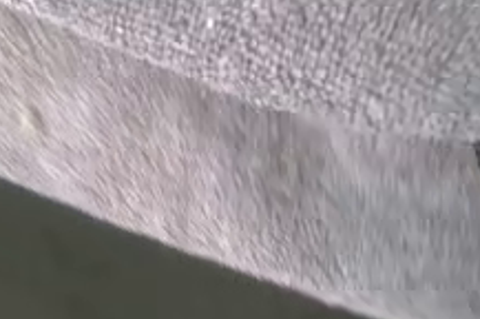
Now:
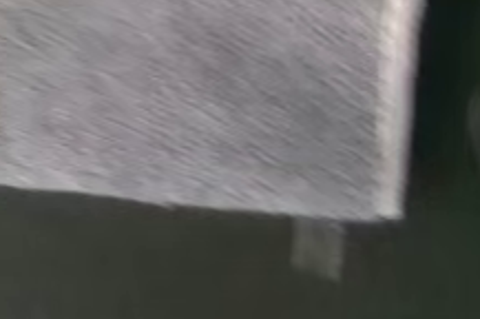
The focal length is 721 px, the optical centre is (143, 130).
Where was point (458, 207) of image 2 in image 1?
out of view
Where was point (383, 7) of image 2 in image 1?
out of view
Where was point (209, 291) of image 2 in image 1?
out of view
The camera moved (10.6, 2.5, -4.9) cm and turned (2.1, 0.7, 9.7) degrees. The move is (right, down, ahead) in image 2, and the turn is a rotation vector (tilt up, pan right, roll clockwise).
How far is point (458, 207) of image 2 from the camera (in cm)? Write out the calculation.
Same point in image 1: out of view, so can't triangulate
Depth ≈ 19.2 cm
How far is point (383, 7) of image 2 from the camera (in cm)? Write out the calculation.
Same point in image 1: out of view, so can't triangulate
Depth ≈ 16.7 cm
